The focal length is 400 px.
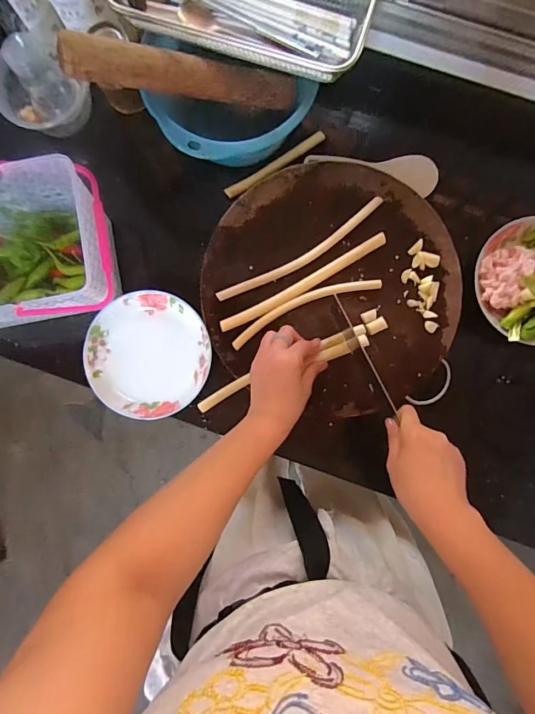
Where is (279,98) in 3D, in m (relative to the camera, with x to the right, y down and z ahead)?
(0.016, -0.361, 0.556)

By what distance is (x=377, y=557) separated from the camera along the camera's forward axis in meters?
0.48

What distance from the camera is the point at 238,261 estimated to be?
21.71 inches

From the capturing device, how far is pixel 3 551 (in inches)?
53.74

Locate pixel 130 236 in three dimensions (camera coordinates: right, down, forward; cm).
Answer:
(-23.6, -20.9, 68.7)

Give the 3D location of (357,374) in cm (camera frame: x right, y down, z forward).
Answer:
(12.1, 2.3, 53.2)

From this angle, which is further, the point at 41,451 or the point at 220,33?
the point at 41,451

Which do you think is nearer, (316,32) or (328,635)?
(328,635)

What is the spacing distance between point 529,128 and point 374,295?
1.123 feet

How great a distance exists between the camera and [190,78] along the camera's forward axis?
0.48 meters

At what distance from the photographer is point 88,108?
2.001ft

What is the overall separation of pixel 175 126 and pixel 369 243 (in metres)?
0.29

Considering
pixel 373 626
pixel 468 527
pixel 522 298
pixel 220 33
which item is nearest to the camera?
pixel 373 626

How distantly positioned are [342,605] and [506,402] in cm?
38.6

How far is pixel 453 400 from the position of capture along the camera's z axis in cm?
56.7

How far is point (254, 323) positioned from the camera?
543 mm

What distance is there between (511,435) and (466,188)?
0.40 m

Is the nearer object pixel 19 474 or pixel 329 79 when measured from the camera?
pixel 329 79

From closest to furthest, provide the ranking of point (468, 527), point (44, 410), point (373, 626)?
point (373, 626) < point (468, 527) < point (44, 410)

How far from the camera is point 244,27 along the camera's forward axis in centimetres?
46.9

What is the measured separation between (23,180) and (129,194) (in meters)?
0.20

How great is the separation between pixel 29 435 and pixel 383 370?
4.407 ft

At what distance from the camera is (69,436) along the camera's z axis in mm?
1384
